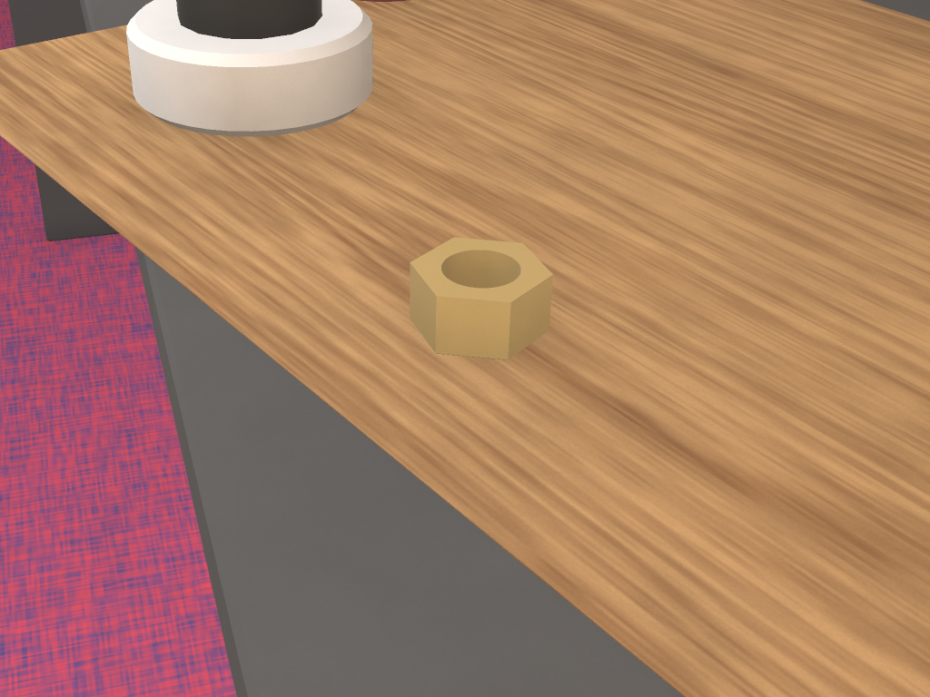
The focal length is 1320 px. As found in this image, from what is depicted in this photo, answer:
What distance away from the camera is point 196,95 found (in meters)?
0.527

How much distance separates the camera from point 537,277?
401mm

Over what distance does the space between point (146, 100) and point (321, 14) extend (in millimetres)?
83

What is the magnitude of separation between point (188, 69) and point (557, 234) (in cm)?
16.7

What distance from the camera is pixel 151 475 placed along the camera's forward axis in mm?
1495

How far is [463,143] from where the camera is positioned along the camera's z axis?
537 millimetres

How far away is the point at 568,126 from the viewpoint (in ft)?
1.823

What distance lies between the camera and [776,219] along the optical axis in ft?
1.594

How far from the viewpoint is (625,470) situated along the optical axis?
0.354 metres

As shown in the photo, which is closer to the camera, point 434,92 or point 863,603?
point 863,603

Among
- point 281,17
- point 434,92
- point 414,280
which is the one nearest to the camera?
point 414,280

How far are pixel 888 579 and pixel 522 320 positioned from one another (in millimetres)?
132

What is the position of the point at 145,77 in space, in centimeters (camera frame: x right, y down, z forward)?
(-13.1, -11.1, 53.9)

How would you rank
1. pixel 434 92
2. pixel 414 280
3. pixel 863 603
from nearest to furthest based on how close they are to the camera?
pixel 863 603
pixel 414 280
pixel 434 92

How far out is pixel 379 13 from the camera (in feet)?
2.223

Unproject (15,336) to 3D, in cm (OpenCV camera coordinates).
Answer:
(-59.4, -1.6, 173.9)

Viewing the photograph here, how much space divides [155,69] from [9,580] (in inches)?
37.24

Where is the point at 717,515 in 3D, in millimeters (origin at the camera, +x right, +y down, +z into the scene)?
(65, 43, 338)

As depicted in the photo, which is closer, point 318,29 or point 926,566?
point 926,566

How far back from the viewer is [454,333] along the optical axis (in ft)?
1.299

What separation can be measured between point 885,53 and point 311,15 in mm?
287

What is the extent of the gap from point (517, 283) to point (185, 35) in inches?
8.59
